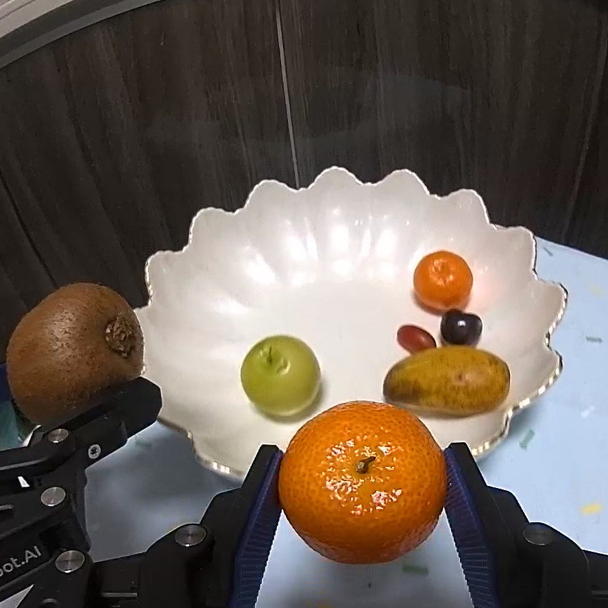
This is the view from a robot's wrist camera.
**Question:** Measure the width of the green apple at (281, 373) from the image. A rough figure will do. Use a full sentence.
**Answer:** The physical width of the green apple at (281, 373) comes out to 2 inches.

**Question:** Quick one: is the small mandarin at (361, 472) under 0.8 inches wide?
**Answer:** no

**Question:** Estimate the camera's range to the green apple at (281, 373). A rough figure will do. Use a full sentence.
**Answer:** The camera is separated from the green apple at (281, 373) by 9 inches.

